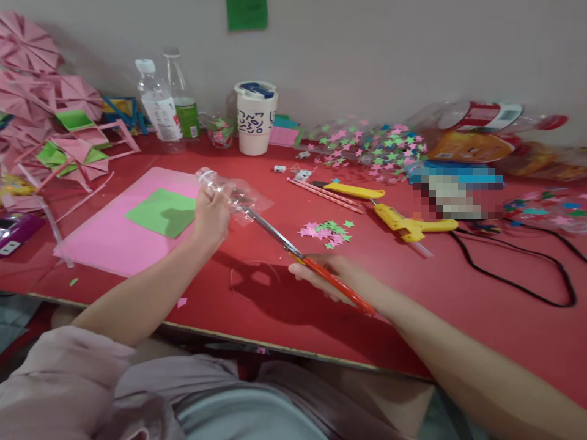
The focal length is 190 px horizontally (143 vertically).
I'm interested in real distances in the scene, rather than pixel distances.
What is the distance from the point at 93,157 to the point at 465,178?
2.672 feet

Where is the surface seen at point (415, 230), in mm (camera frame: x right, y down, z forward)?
(200, 24, 404)

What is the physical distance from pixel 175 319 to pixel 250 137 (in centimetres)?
48.6

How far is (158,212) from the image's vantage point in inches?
12.69

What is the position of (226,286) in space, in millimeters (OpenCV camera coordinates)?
(-100, 131, 273)

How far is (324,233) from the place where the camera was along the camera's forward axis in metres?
0.377

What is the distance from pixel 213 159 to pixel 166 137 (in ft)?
0.405

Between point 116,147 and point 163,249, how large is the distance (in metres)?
0.444

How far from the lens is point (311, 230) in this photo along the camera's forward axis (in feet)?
1.229

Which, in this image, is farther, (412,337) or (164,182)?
(164,182)

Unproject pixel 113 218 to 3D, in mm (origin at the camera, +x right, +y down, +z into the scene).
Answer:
(-333, -2, 289)

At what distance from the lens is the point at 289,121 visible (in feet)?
1.641

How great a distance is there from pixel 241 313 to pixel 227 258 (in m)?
0.103

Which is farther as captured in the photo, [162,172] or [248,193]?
[162,172]

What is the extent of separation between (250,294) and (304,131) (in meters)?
0.532

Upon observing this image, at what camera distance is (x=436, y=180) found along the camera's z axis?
0.535m

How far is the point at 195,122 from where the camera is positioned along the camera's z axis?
0.424 m

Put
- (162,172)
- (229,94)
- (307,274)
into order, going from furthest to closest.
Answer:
(229,94)
(162,172)
(307,274)

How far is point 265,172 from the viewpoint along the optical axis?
18.21 inches

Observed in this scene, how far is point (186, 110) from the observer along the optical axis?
387 millimetres

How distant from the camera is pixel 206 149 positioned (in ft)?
1.554

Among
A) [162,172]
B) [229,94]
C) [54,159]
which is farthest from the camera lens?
[229,94]

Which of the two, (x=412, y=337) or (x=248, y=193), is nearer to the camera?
(x=412, y=337)
